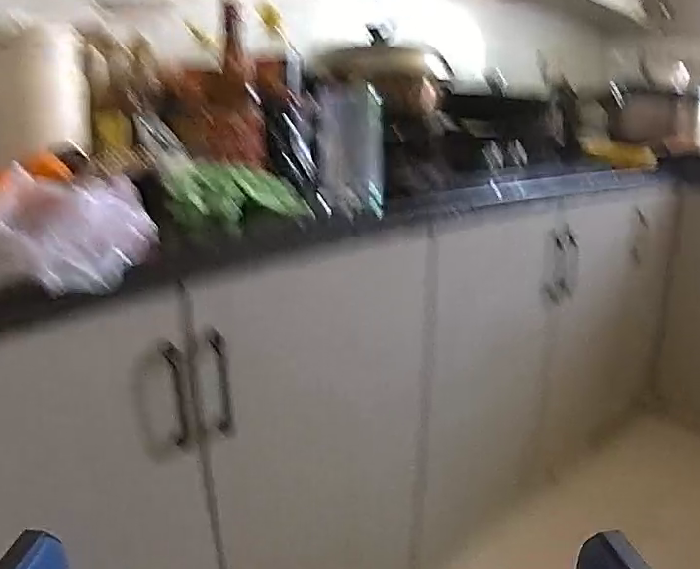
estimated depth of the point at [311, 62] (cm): 104
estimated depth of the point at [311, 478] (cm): 80
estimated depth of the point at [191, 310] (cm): 62
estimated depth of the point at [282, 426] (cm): 75
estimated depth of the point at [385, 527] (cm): 96
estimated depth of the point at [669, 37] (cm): 193
